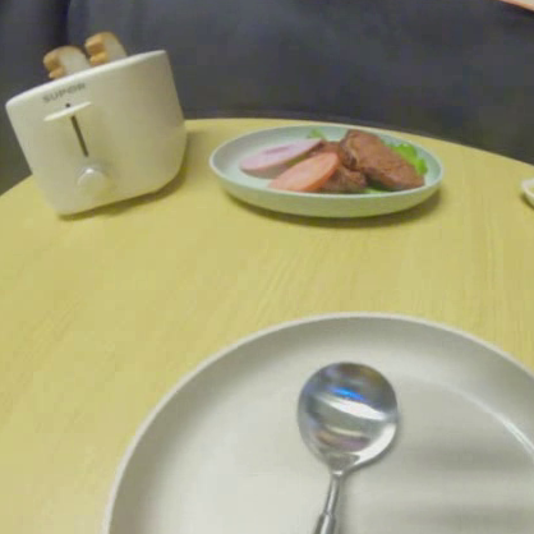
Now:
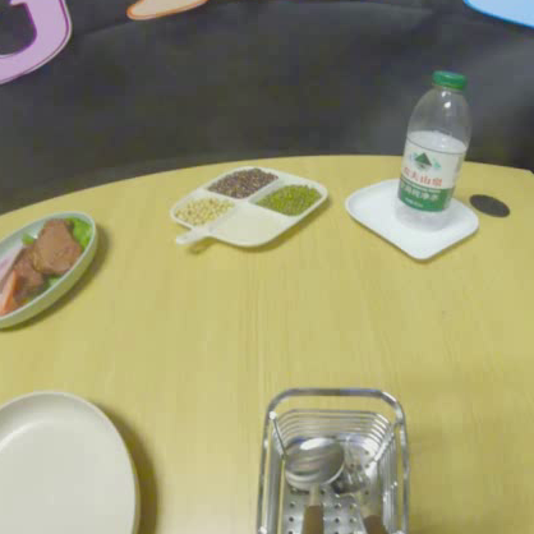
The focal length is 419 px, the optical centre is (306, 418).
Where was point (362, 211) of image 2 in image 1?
out of view
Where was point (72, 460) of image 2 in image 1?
[450, 449]
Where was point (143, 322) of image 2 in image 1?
[531, 291]
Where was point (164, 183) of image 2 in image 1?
[488, 158]
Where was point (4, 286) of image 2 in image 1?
[293, 170]
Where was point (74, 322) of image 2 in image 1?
[420, 250]
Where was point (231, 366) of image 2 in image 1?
out of view
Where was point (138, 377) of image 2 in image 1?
out of view
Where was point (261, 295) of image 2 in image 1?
out of view
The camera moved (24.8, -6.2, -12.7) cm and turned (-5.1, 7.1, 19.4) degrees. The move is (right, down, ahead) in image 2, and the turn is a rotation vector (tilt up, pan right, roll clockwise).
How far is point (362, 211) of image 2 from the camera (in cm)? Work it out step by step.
In image 1: out of view, so can't triangulate
Depth by eye ≈ 43.4 cm
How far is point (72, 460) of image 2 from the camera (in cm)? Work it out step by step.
In image 1: (450, 449)
Lens distortion: too large to triangulate
Depth by eye ≈ 32.5 cm
